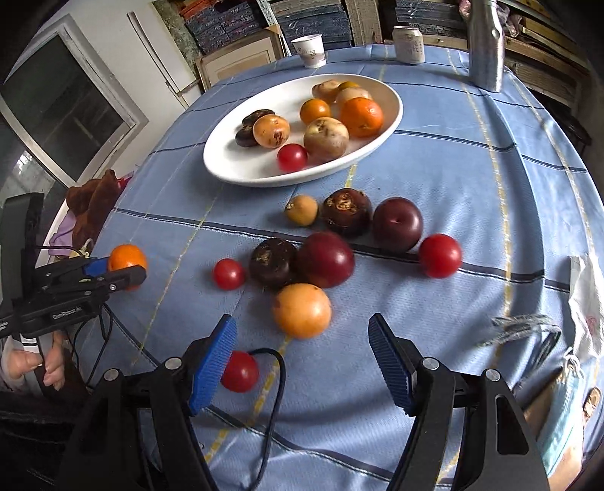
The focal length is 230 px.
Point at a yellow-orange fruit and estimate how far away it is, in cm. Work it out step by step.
Position in the image: (302, 311)
Edges: (272, 311), (332, 311)
Size in the image = 332 - 272 = 60 px
Actual size ≈ 3.9 cm
Depth = focal length · actual size / size in the image = 230 · 3.9 / 60 = 14.9 cm
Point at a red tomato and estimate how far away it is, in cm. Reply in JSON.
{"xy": [240, 371], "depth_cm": 14.0}
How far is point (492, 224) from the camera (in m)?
0.150
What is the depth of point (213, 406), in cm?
15.2
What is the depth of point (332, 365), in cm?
14.7
